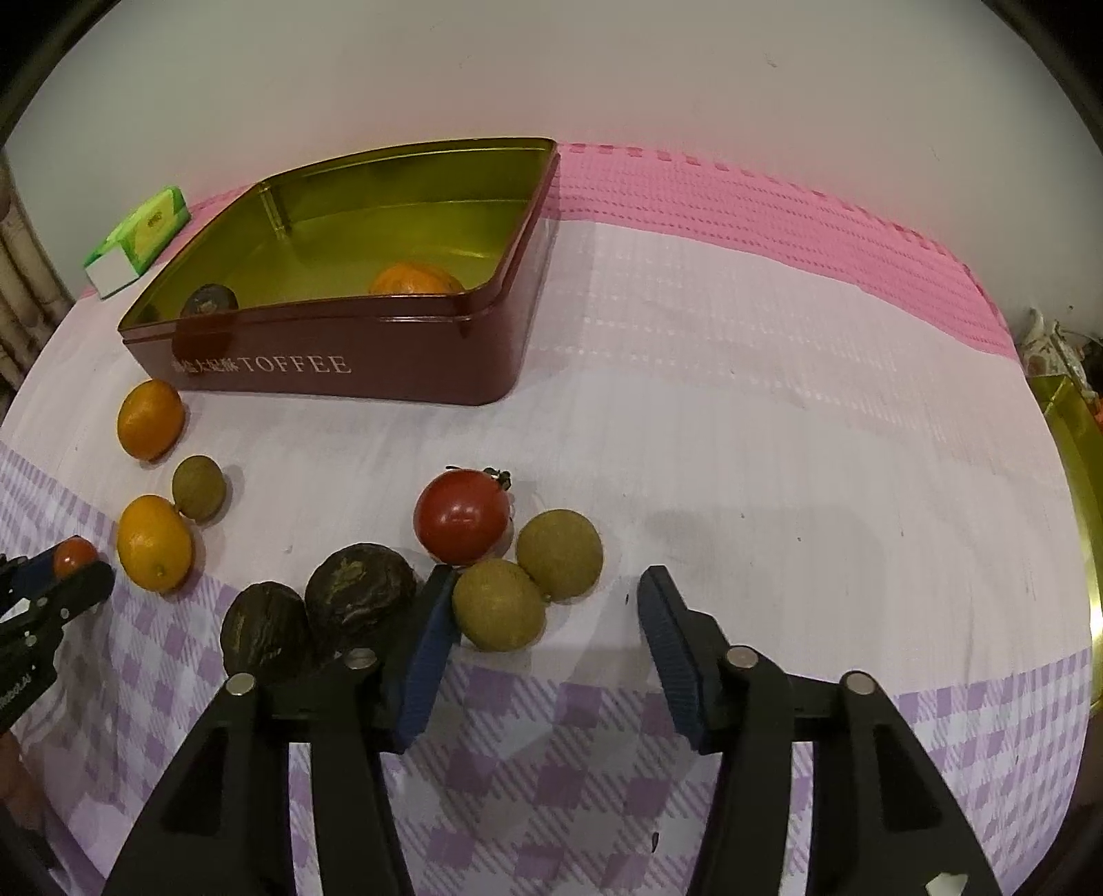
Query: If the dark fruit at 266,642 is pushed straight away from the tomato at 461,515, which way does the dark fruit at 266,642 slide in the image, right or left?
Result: left
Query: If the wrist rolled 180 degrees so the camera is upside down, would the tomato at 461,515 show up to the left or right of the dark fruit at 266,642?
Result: left
